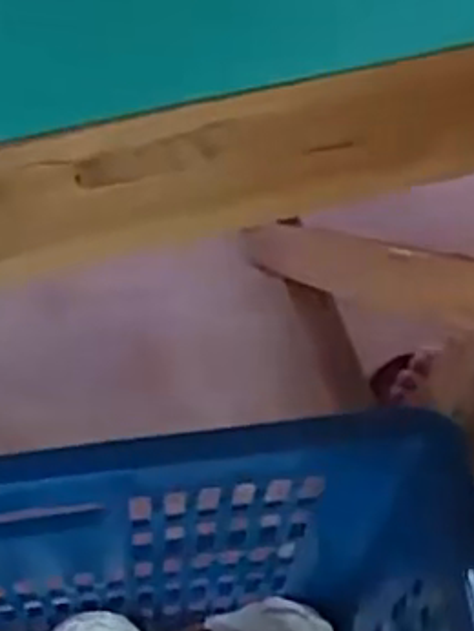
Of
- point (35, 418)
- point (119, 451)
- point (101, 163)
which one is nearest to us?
point (101, 163)

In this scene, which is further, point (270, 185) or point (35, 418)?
point (35, 418)

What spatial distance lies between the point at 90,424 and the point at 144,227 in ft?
2.370

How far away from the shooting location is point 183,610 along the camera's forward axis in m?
0.805

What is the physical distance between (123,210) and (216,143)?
3.3 cm

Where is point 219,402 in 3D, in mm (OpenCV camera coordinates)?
(-17, 84, 1033)

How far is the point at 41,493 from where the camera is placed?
557 millimetres

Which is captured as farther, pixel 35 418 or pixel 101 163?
pixel 35 418

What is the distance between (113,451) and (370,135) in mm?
286

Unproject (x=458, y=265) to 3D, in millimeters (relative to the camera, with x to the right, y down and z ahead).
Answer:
(99, -21, 498)

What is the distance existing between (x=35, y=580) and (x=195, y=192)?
1.508 ft

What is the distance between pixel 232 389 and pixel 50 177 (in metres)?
0.761

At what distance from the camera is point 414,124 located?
0.313m

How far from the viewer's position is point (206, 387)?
1.031m

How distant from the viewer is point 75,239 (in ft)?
1.011

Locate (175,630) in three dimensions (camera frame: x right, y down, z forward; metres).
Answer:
(-0.047, 0.248, 0.822)

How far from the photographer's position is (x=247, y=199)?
12.69 inches

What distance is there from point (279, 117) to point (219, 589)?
569 millimetres

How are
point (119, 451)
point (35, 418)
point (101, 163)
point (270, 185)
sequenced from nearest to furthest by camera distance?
point (101, 163), point (270, 185), point (119, 451), point (35, 418)

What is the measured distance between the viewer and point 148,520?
630mm

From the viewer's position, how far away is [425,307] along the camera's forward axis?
535 millimetres

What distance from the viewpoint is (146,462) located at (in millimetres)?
552

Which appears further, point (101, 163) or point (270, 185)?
point (270, 185)
